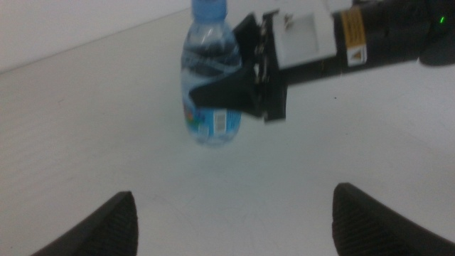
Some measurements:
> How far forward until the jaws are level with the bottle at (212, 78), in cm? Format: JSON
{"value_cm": 18.5}
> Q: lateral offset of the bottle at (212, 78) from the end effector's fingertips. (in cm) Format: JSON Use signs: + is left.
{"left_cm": 1.8}
